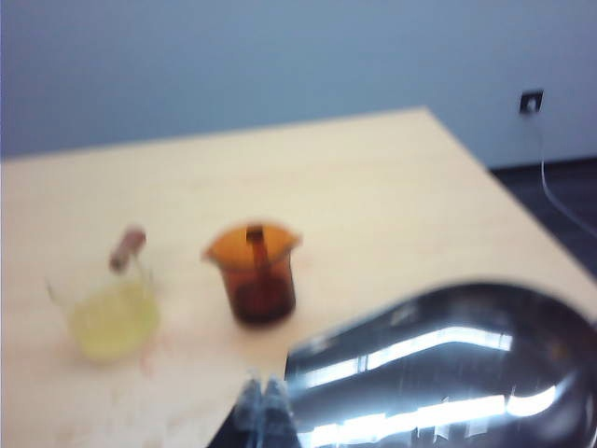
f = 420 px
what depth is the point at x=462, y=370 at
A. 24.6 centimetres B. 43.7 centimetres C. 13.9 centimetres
A
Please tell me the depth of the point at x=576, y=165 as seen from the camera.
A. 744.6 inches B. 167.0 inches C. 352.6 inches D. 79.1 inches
D
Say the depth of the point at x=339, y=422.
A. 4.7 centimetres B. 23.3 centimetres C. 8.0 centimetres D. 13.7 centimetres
B
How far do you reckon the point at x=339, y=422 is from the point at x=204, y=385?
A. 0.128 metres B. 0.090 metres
B
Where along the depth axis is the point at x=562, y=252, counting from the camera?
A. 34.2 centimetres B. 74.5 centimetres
A
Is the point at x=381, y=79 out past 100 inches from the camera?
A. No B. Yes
A
